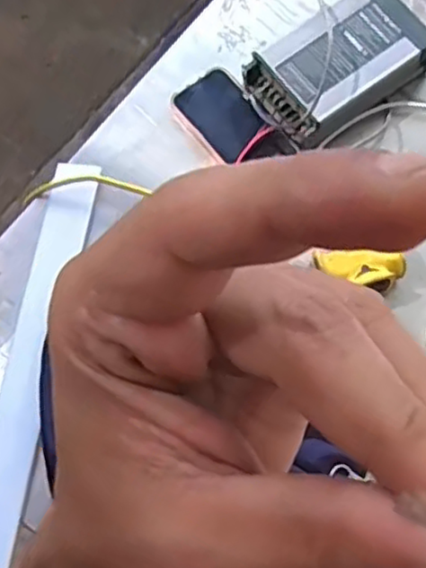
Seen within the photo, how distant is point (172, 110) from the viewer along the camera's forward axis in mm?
769

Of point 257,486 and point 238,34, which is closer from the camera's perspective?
point 257,486

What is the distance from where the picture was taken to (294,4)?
32.21 inches

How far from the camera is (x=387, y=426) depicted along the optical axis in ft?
0.369

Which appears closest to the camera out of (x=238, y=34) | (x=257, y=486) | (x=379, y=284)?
(x=257, y=486)

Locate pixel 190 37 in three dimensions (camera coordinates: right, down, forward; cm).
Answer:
(-2.4, -28.5, 80.5)

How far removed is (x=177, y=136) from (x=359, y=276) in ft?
0.866

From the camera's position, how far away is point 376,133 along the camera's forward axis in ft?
2.418

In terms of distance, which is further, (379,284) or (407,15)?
(407,15)

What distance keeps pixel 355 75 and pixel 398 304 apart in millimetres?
246

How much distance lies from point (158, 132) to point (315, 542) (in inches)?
27.18

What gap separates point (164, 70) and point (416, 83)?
286 mm

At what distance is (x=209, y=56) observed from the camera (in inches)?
31.18

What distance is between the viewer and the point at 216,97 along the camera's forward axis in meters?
0.751

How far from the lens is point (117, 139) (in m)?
0.766

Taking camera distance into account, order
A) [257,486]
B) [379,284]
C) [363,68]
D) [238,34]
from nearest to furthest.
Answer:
[257,486] → [379,284] → [363,68] → [238,34]

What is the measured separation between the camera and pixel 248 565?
0.393 feet

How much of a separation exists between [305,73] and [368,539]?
68.0 cm

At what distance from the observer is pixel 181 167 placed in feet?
2.425

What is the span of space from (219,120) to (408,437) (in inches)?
26.01

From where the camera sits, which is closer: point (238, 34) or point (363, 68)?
point (363, 68)

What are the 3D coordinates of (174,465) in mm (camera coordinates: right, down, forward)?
(-8, 37, 133)

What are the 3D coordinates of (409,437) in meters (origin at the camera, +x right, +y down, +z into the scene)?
(0.034, 0.026, 0.111)
